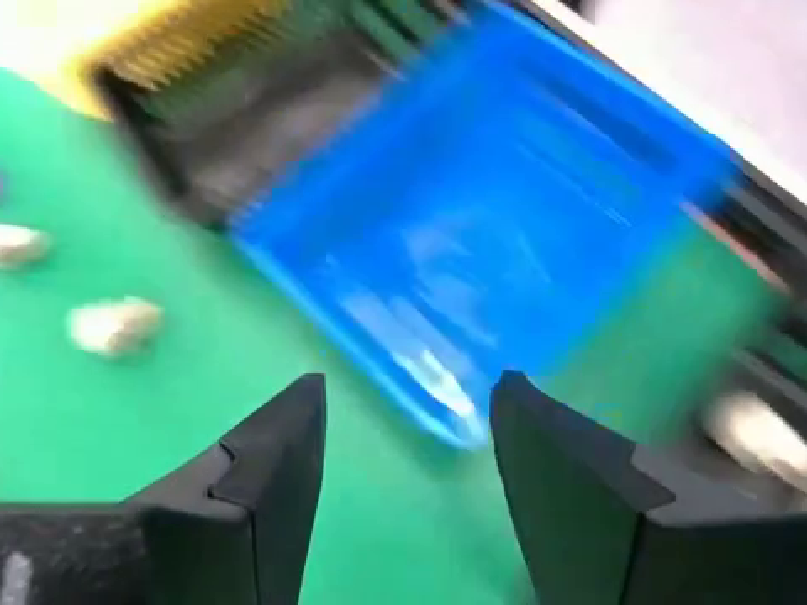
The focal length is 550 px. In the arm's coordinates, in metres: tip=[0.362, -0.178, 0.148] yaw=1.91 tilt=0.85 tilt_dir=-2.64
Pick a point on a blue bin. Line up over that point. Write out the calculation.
Blue bin: pixel (459, 234)
Spot straight below the gripper: (440, 491)
Gap right in the picture ≈ 0.017 m
Gap up in the picture ≈ 0.113 m
Picture right, in the arm's axes = (cos(yaw), sin(yaw)) = (cos(1.91), sin(1.91)) = (-0.333, 0.943)
Picture up, in the arm's axes = (-sin(yaw), cos(yaw)) = (-0.943, -0.333)
Move = gap right × picture right + gap up × picture up = 0.017 × (-0.333, 0.943) + 0.113 × (-0.943, -0.333) = (-0.112, -0.022) m
Goal = tip + move = (0.362, -0.178) + (-0.112, -0.022) = (0.250, -0.200) m
Length of the move = √((-0.112)² + (-0.022)²) = 0.114 m
Lined up to begin with (within 0.02 m)? 0.114 ≥ 0.02, so no
